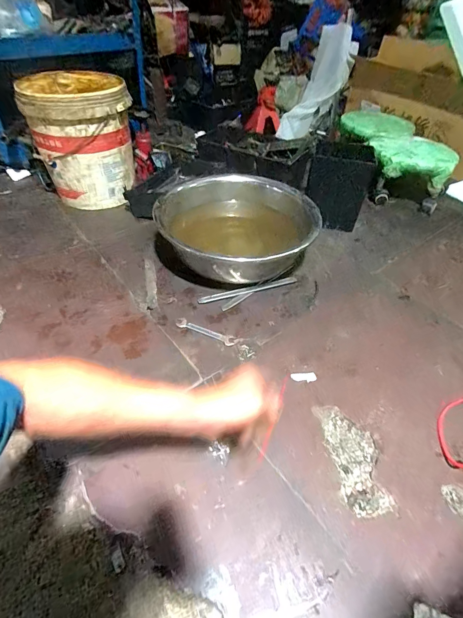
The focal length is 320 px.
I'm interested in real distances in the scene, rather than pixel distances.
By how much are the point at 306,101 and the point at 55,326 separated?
4.991 ft

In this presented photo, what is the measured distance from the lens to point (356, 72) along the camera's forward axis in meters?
1.445

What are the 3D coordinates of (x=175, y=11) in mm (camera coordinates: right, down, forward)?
(-261, -1383, 1504)

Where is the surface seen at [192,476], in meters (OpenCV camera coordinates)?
(-0.063, 0.272, 0.525)

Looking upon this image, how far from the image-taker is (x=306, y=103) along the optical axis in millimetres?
1565

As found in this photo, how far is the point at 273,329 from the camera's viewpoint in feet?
2.382

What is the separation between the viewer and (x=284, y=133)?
1.647m

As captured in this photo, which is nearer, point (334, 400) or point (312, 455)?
point (312, 455)

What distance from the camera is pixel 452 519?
20.03 inches

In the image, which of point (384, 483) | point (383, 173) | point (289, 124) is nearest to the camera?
point (384, 483)

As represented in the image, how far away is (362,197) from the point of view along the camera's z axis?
116.4 centimetres

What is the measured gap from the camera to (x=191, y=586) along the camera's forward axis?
437mm

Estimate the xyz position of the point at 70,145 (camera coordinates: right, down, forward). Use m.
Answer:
(-0.459, -0.465, 0.919)

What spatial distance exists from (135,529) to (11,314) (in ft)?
1.787

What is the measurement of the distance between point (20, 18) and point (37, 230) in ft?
2.084

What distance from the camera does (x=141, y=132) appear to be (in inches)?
44.96

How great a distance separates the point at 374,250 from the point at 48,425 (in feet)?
3.182

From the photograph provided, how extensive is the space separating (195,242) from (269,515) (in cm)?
68.9

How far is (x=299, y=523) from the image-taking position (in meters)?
0.489

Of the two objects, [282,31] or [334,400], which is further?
[282,31]

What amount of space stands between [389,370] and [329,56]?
4.775ft

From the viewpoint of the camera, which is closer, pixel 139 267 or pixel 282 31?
pixel 139 267

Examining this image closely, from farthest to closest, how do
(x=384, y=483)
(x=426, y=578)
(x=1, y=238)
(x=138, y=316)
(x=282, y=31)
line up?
(x=282, y=31), (x=1, y=238), (x=138, y=316), (x=384, y=483), (x=426, y=578)
